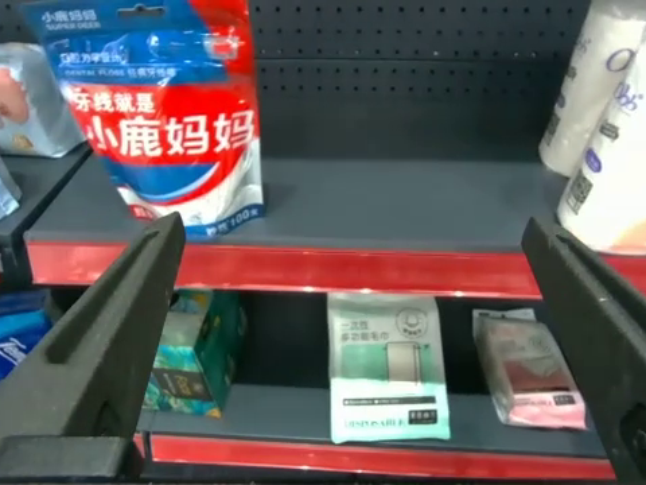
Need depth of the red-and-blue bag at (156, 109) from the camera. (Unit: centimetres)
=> 31.9 centimetres.
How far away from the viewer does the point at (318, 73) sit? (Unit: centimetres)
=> 56.4 centimetres.
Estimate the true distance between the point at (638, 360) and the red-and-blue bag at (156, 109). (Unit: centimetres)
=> 31.6 centimetres.
